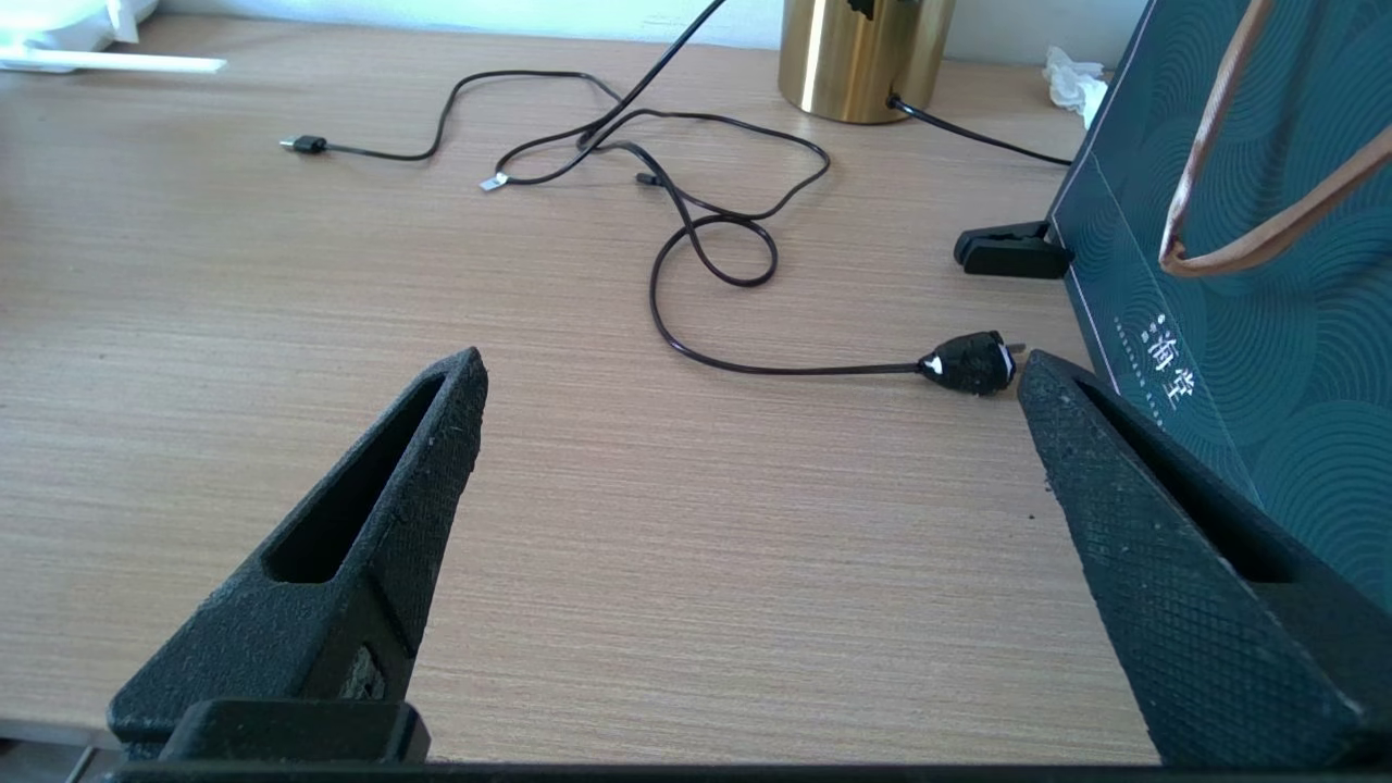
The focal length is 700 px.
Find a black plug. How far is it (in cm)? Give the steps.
Position in the image: (968, 362)
Endpoints: (925, 377), (1013, 357)
Apparent size = sqrt((1013 - 925)**2 + (377 - 357)**2) = 90 px
Actual size ~ 4.3 cm
Depth = focal length * actual size / apparent size = 700 * 4.3 / 90 = 33.4 cm
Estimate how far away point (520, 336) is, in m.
0.36
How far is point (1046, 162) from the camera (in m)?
0.47
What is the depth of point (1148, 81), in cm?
31.9
